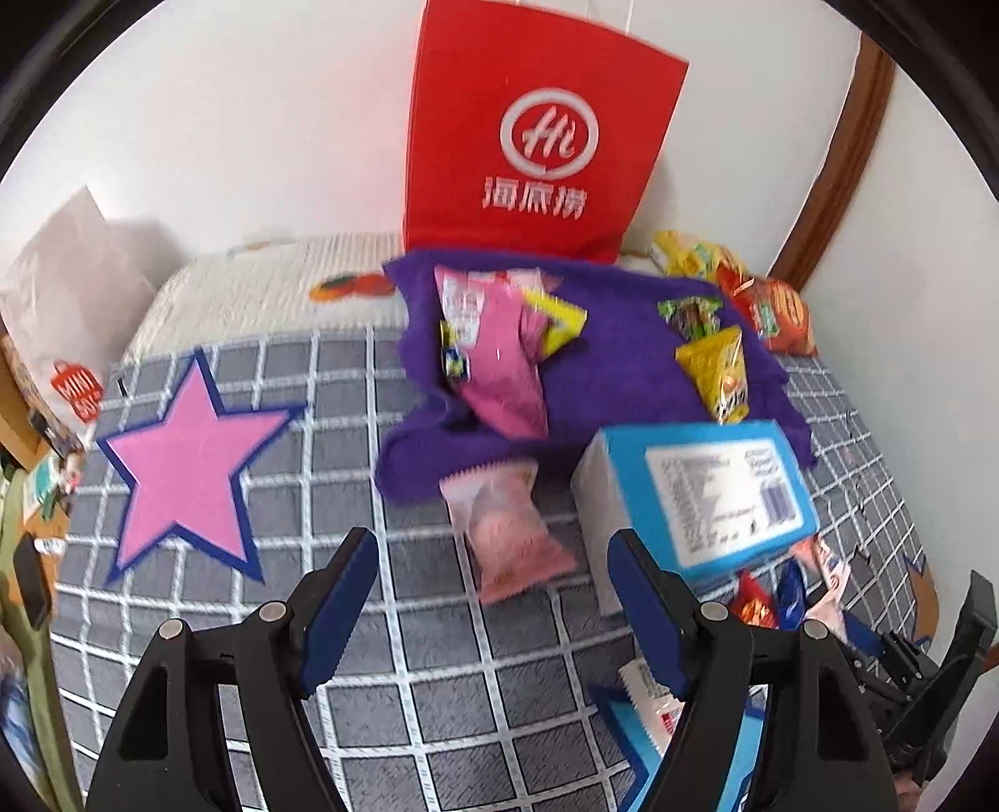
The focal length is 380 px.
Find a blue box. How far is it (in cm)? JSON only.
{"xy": [706, 488], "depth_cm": 17.8}
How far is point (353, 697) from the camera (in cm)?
14.4
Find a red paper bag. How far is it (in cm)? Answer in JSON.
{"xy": [537, 138], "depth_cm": 24.5}
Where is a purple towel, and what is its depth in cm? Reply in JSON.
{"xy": [625, 375], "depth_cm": 30.0}
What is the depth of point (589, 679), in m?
0.17
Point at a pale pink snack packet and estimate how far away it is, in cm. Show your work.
Pixel: (506, 525)
Edges: (486, 466), (530, 587)
Apparent size = √((530 - 486)² + (587 - 466)²) = 129 px
Actual size ≈ 6.7 cm
Depth = focal length × actual size / apparent size = 380 × 6.7 / 129 = 19.7 cm
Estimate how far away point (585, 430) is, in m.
0.26
